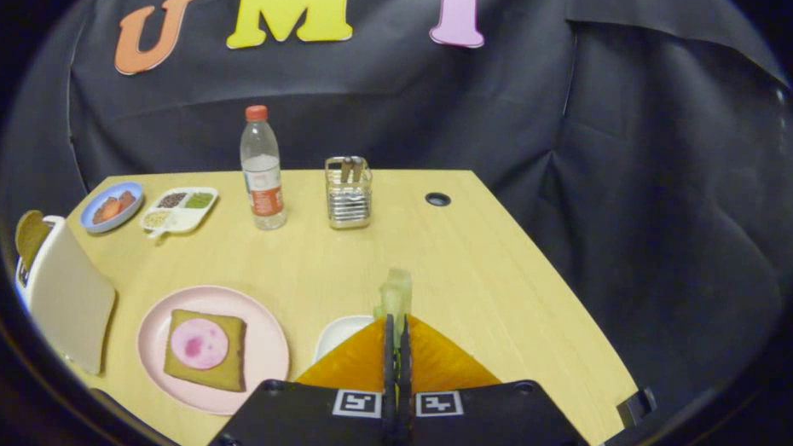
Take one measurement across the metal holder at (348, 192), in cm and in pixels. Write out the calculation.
True size ≈ 7.5 cm
Edge pixels: (327, 192), (371, 192)
Size in the image = 371 - 327 = 44 px
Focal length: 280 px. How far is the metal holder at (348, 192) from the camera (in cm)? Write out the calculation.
Distance = focal length * true size / size in the image = 280 * 7.5 / 44 = 47.7 cm
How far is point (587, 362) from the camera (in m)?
0.243
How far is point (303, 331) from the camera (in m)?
0.276
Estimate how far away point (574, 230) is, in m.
0.793
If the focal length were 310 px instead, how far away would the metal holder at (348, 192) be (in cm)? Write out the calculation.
Distance = focal length * true size / size in the image = 310 * 7.5 / 44 = 52.8 cm
